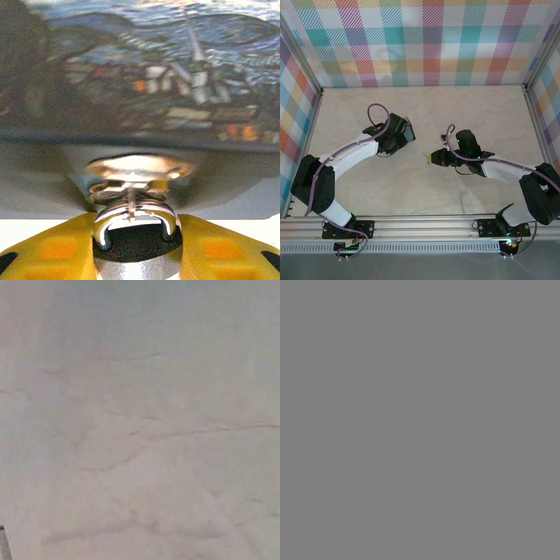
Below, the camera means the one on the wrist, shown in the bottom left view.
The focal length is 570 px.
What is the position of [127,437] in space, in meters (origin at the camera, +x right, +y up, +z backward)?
(-0.006, -0.008, -0.243)

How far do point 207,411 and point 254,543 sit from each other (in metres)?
0.052

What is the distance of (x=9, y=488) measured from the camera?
30.2 centimetres

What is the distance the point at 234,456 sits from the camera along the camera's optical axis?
0.203 meters

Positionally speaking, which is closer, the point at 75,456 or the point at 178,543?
the point at 178,543

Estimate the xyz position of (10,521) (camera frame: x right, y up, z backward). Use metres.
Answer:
(-0.069, -0.054, -0.295)

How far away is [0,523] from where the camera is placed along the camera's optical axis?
0.302 meters

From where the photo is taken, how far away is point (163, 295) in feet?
0.796

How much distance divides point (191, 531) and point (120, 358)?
0.085m

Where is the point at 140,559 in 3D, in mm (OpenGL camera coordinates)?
(0, -55, -224)

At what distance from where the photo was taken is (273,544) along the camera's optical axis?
18.6 cm

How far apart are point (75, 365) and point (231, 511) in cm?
11.5

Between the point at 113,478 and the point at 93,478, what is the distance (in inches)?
0.50

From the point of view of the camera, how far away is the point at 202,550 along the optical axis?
0.670 ft

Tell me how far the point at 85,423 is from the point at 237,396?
8.2 cm

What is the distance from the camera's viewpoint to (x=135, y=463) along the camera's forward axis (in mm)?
237

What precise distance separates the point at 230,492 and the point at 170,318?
0.077m

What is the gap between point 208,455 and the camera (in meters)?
0.211

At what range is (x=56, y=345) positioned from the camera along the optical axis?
0.957 ft
